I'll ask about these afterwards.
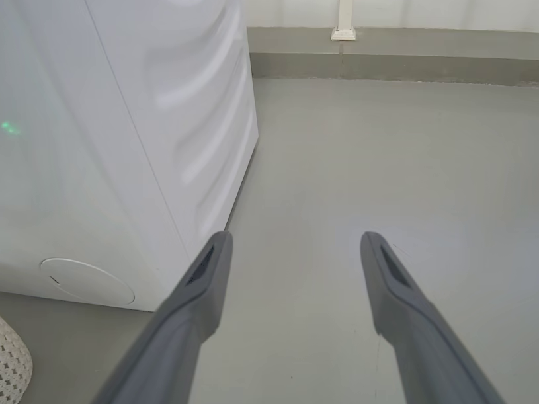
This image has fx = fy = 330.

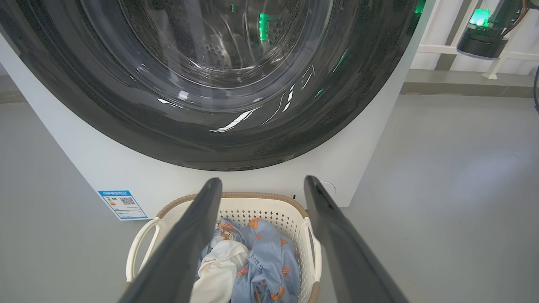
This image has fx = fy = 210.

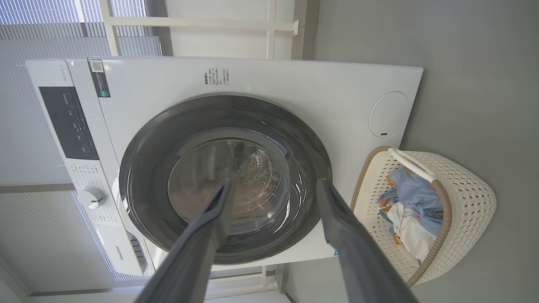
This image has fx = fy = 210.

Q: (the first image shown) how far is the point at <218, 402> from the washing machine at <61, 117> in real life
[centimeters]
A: 31.9
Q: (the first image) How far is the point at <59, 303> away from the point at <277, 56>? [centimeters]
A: 78.0
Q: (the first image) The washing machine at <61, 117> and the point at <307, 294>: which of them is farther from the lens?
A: point at <307, 294>
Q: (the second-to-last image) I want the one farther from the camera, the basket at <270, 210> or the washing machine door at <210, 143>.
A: basket
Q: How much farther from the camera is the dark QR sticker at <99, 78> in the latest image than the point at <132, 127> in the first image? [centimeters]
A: 9.5
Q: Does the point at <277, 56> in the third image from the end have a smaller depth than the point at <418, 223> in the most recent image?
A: Nope.
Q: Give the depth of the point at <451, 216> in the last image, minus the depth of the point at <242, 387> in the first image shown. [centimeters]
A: -6.7
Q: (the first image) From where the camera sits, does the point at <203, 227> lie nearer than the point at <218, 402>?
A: Nope.
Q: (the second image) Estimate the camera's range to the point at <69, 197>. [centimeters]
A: 56.0
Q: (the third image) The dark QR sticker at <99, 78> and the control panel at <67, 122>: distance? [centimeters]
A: 11.4
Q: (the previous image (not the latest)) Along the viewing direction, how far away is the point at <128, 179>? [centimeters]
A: 39.9
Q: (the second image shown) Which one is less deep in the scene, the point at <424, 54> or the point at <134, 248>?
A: point at <134, 248>
